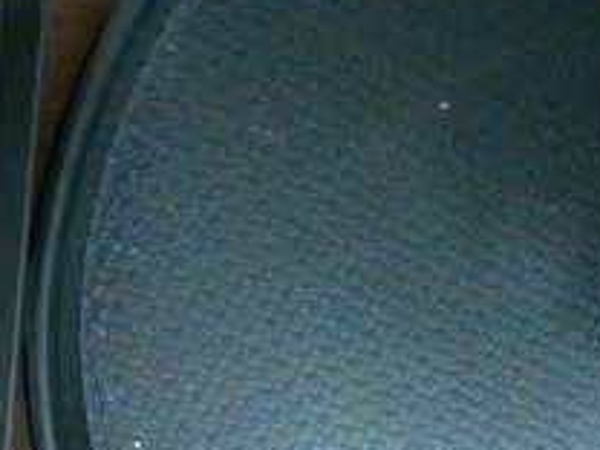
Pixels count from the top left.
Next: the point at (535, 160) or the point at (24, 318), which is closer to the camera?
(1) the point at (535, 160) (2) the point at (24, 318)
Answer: 2
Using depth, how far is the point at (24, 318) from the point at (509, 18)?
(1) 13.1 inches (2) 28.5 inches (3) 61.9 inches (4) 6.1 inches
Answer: 4
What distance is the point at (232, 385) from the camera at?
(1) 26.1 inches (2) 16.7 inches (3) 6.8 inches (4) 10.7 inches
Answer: 4
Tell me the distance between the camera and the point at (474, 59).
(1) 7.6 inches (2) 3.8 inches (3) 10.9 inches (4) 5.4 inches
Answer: 3
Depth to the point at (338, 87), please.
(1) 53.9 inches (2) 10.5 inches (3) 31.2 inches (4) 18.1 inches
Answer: 2
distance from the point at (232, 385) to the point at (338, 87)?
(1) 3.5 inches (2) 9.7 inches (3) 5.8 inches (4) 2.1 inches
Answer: 1
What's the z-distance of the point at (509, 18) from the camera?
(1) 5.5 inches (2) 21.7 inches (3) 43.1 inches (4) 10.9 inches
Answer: 4
